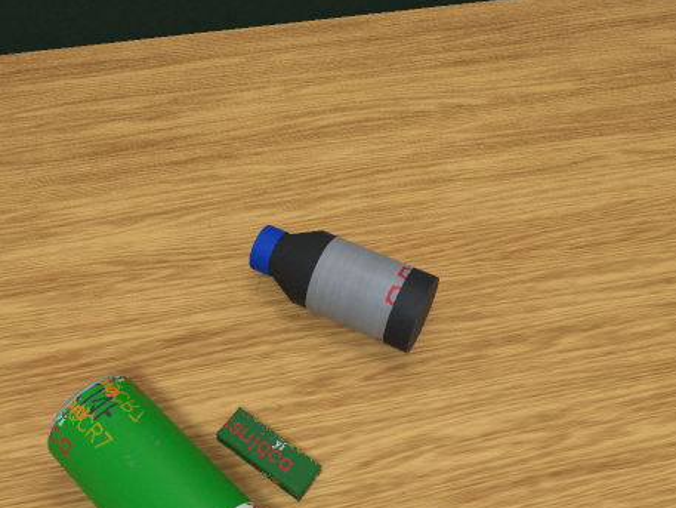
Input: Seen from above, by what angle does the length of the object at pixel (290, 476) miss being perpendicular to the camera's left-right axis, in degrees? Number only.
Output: 57
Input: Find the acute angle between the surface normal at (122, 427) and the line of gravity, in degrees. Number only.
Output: 7
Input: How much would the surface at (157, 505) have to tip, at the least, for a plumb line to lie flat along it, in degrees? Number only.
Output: 72
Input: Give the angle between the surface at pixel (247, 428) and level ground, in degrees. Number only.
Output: 0
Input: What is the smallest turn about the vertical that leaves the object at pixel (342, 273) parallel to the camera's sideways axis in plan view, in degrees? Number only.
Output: 26
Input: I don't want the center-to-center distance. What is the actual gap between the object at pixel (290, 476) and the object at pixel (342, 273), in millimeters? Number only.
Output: 71
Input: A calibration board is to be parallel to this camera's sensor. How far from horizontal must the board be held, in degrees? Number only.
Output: 38
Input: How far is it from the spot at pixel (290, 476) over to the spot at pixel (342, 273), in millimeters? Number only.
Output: 114
